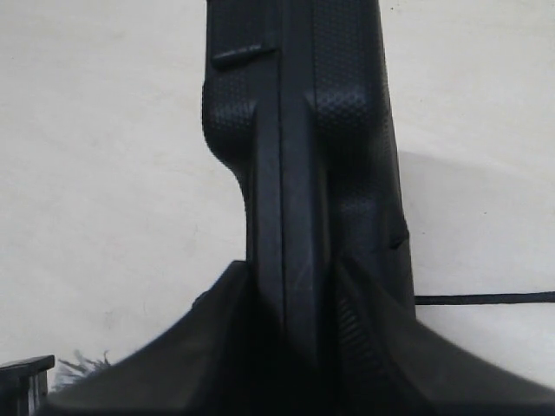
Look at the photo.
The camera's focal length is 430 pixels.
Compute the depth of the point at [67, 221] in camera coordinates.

About 39.6 centimetres

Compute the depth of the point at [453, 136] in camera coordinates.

About 31.1 centimetres

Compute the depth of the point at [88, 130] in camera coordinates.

About 42.2 centimetres

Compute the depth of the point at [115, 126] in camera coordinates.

About 41.3 centimetres

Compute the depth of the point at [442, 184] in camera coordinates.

About 30.4 centimetres

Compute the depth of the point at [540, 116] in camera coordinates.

About 29.9 centimetres

